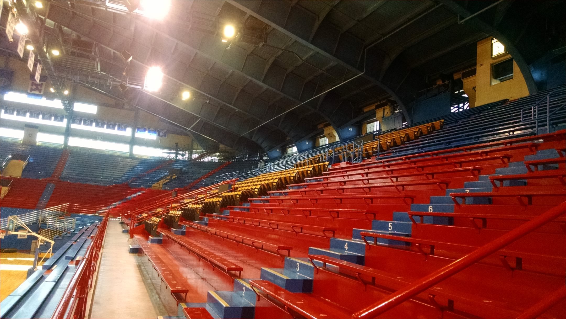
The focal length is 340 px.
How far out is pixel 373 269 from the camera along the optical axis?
2.93 meters

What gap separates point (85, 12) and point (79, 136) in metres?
15.5

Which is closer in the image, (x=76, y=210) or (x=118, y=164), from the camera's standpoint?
(x=76, y=210)

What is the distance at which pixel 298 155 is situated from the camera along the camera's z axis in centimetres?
1794

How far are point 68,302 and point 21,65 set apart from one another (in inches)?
1220

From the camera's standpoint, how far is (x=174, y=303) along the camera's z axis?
4.82 m

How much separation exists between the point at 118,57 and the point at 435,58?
15.4 m

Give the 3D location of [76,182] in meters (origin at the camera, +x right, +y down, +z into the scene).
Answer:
(-13.48, 1.49, 21.89)

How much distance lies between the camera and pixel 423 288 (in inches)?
67.1

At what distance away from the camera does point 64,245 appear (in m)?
9.31

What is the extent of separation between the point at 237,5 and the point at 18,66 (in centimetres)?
2410

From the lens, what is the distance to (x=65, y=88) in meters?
23.0

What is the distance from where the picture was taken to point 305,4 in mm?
10773

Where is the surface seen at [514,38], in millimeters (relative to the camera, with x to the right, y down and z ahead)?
(6290, -3289, 9117)

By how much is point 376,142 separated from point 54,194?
18.5m

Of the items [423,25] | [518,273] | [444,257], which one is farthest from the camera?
[423,25]

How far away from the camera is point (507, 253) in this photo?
2271mm

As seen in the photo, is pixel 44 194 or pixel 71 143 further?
pixel 71 143

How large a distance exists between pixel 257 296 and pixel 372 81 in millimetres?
10595

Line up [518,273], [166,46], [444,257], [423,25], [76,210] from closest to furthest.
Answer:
[518,273], [444,257], [423,25], [166,46], [76,210]

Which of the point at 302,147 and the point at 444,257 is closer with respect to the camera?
the point at 444,257

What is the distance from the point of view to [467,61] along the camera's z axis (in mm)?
12281

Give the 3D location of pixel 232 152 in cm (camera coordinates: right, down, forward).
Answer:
(-399, -53, 2641)
